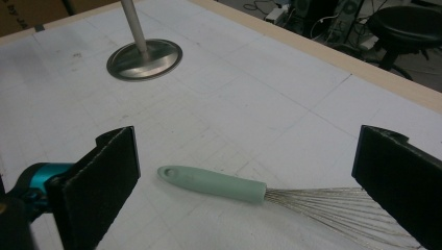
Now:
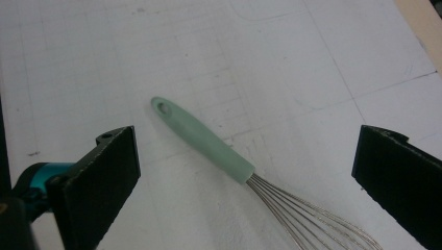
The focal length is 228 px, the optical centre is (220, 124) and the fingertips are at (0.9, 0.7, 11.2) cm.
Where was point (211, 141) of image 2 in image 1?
[220, 179]
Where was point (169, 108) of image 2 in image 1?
[175, 170]
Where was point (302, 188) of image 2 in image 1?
[315, 186]
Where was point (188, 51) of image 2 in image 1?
[172, 129]
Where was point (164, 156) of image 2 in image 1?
[185, 214]
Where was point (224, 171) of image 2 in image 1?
[243, 202]
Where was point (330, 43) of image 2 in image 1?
[273, 84]
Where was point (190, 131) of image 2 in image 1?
[199, 180]
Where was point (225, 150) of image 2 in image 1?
[235, 181]
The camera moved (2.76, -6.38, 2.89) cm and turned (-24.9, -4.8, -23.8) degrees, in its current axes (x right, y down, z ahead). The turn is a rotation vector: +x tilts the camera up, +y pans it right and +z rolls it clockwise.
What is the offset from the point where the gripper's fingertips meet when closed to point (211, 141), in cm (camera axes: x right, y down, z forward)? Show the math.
Same point in image 1: (220, 179)
Lens distortion: small
Without the rotation = (220, 179) rotated by (24.9, 4.8, 23.8) degrees = (237, 80)
Disparity in y = 80 - 141 = -61 px
Pixels from centre = 80 - 124 = -44 px
Depth = (focal length * move down - pixels from centre * move ahead) / disparity = (228 * (-6.38) - (-44) * 2.89) / (-61) = (-1454.64 - (-127.16)) / (-61) = -1327.48 / (-61) = 21.8 cm
Right of the camera = (x - centre x) * depth / focal length = (211 - 220) * 21.8 / 228 = -0.9 cm
Down from the camera = (y - centre y) * depth / focal length = (141 - 124) * 21.8 / 228 = 1.6 cm
From the fingertips = (right, down, depth) - fingertips = (-0.9, 1.6, 21.8) - (0.9, 0.7, 11.2) = (-1.8, 0.9, 10.6) cm
Between the fingers? no
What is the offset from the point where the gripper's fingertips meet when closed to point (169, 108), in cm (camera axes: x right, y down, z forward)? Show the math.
Same point in image 1: (175, 170)
Lens distortion: small
Without the rotation = (175, 170) rotated by (24.9, 4.8, 23.8) degrees = (199, 54)
Disparity in y = 54 - 108 = -54 px
Pixels from centre = 54 - 124 = -70 px
Depth = (focal length * move down - pixels from centre * move ahead) / disparity = (228 * (-6.38) - (-70) * 2.89) / (-54) = (-1454.64 - (-202.3)) / (-54) = -1252.34 / (-54) = 23.2 cm
Right of the camera = (x - centre x) * depth / focal length = (169 - 220) * 23.2 / 228 = -5.2 cm
Down from the camera = (y - centre y) * depth / focal length = (108 - 124) * 23.2 / 228 = -1.6 cm
From the fingertips = (right, down, depth) - fingertips = (-5.2, -1.6, 23.2) - (0.9, 0.7, 11.2) = (-6.1, -2.3, 12.0) cm
Between the fingers? no
